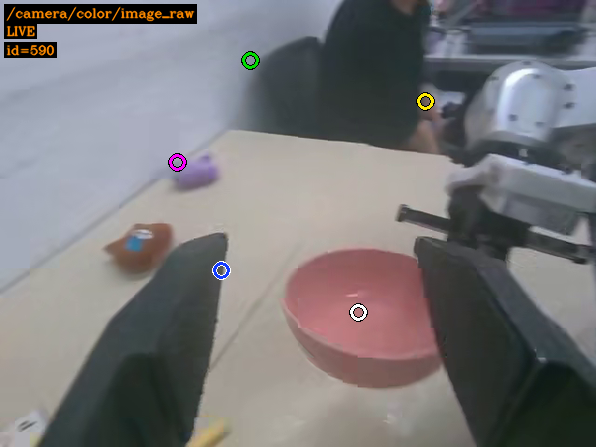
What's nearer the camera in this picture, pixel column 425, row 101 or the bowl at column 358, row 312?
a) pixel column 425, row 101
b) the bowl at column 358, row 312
b
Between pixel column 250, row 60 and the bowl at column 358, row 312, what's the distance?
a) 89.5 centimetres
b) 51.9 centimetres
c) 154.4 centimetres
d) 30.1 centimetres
a
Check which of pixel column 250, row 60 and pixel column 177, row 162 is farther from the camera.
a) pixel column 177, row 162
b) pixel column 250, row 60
b
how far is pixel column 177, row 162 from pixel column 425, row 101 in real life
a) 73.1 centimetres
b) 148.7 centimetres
a
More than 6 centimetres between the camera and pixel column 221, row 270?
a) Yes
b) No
a
